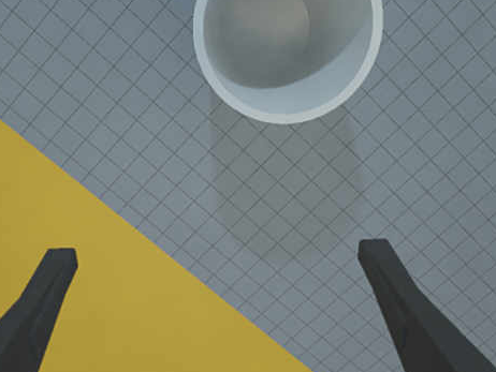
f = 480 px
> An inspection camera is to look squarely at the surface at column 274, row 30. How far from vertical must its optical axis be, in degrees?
0
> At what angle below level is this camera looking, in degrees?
71
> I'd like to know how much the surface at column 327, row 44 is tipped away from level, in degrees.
82
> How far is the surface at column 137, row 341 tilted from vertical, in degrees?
90
